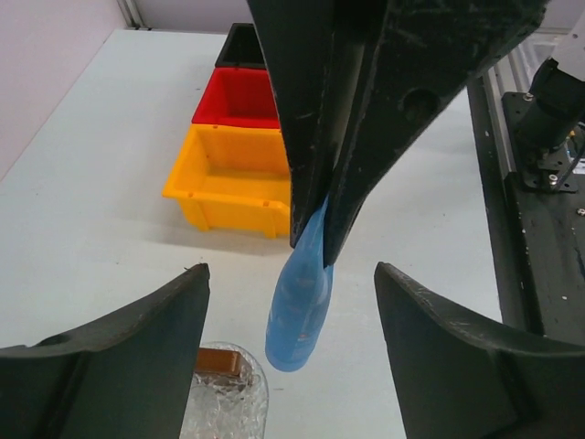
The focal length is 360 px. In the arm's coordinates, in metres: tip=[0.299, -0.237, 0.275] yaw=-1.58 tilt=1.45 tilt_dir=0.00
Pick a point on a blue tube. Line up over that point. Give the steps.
Blue tube: pixel (302, 299)
Where the gripper would land: (291, 264)
Error right in the image: about 0.004 m
Error up in the image: about -0.014 m
Image right, in the arm's axes = (cos(yaw), sin(yaw)) = (cos(-1.58), sin(-1.58)) = (-0.009, -1.000)
Image up, in the arm's axes = (-sin(yaw), cos(yaw)) = (1.000, -0.009)
Move = error right * image right + error up * image up = 0.004 * (-0.009, -1.000) + (-0.014) * (1.000, -0.009) = (-0.014, -0.004) m
Target = tip + move = (0.299, -0.237) + (-0.014, -0.004) = (0.285, -0.241) m
Distance to move = sqrt((-0.014)^2 + (-0.004)^2) = 0.015 m
Already lined up (within 0.02 m)? 0.015 < 0.02, so yes
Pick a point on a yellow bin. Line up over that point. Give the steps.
Yellow bin: pixel (228, 182)
Where the gripper would land: (291, 264)
Error right in the image: about -0.108 m
Error up in the image: about 0.257 m
Image right, in the arm's axes = (cos(yaw), sin(yaw)) = (cos(-1.58), sin(-1.58)) = (-0.009, -1.000)
Image up, in the arm's axes = (-sin(yaw), cos(yaw)) = (1.000, -0.009)
Move = error right * image right + error up * image up = -0.108 * (-0.009, -1.000) + 0.257 * (1.000, -0.009) = (0.258, 0.106) m
Target = tip + move = (0.299, -0.237) + (0.258, 0.106) = (0.557, -0.131) m
Distance to move = sqrt(0.258^2 + 0.106^2) = 0.279 m
Already lined up (within 0.02 m)? 0.279 >= 0.02, so no
